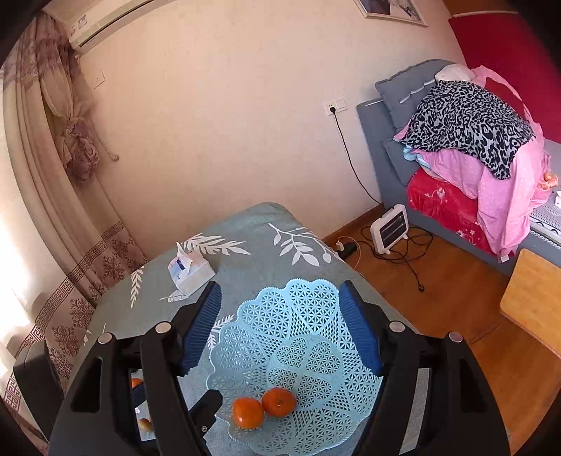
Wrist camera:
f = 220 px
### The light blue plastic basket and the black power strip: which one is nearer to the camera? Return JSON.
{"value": "light blue plastic basket"}

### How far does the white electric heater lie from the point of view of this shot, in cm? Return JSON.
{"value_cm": 124.1}

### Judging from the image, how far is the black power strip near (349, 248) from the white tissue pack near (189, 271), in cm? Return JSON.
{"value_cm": 122.5}

